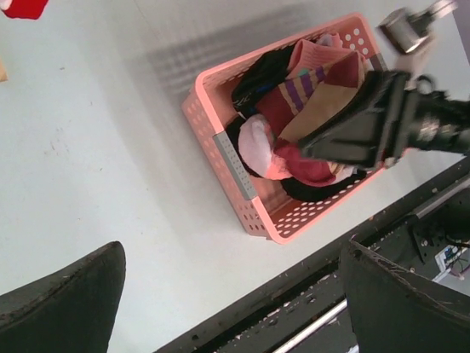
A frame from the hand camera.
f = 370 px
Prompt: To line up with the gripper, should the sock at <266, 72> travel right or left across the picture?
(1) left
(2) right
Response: 1

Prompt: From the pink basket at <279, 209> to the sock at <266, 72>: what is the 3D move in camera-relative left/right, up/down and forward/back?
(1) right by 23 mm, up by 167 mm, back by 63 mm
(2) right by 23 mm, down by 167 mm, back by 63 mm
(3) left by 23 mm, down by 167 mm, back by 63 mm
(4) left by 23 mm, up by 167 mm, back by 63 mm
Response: 4

